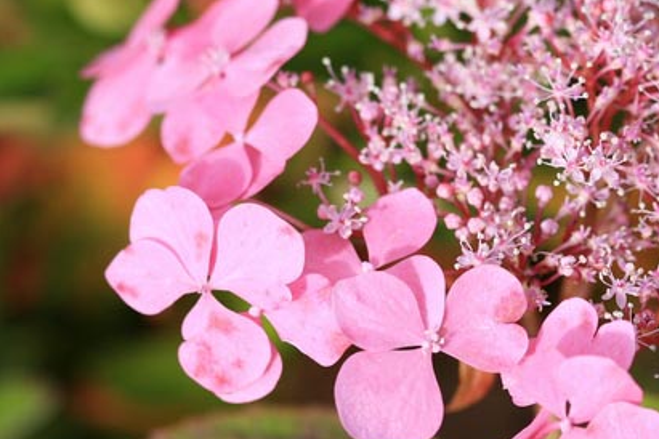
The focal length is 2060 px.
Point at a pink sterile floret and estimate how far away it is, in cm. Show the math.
Position in the image: (207, 273)
Endpoints: (161, 189), (268, 393)
Apparent size = √((268 - 161)² + (393 - 189)²) = 230 px
Actual size ≈ 2.7 cm
Depth = focal length × actual size / apparent size = 2060 × 2.7 / 230 = 24.2 cm
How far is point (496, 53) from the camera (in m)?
0.26
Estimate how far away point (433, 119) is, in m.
0.25
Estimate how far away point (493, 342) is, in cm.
23.6
